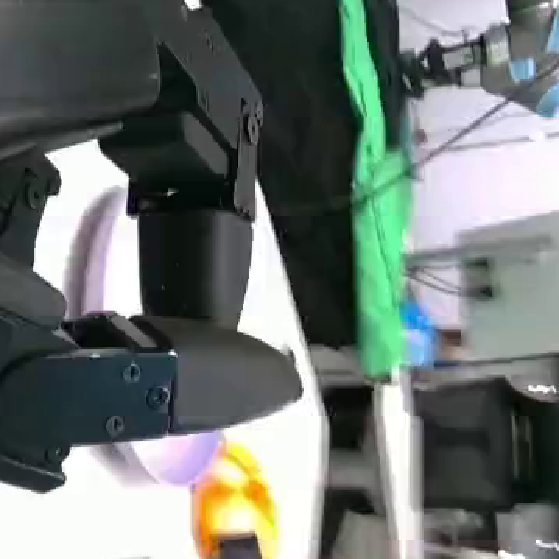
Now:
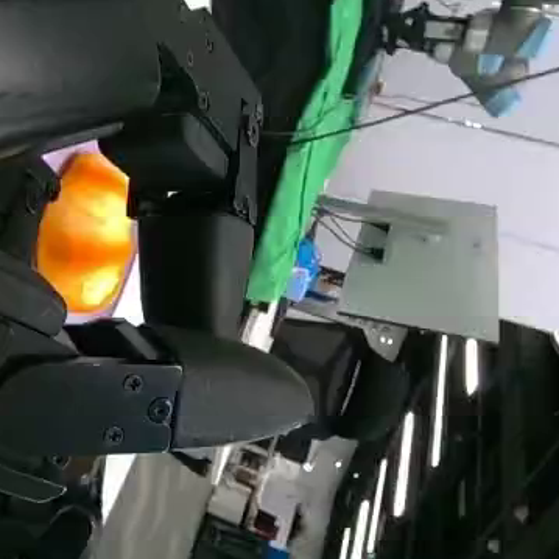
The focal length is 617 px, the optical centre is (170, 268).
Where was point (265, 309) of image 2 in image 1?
[388, 380]
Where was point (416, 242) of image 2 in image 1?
[523, 266]
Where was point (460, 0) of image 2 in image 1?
[468, 30]
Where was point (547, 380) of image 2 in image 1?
out of view
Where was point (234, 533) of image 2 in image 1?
out of view
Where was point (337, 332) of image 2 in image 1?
[479, 390]
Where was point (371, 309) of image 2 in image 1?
[501, 350]
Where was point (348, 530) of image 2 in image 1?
out of view
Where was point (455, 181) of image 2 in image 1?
[539, 196]
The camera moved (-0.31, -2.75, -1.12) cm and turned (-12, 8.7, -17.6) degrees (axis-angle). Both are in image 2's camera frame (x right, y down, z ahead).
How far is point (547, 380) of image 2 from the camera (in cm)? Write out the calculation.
Same point in image 1: out of view, so can't triangulate
Depth ≈ 457.7 cm
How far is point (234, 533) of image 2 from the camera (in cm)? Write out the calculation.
Same point in image 1: out of view, so can't triangulate
Depth ≈ 551.1 cm
